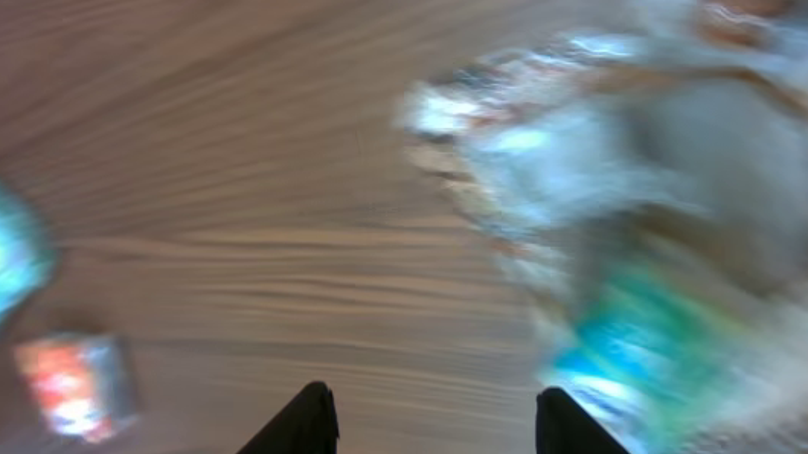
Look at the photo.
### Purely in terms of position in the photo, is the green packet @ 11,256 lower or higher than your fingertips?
Higher

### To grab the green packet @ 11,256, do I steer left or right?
Left

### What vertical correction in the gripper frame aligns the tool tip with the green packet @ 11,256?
Down by 7.8 centimetres

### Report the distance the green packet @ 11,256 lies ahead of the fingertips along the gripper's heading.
Around 21.0 centimetres

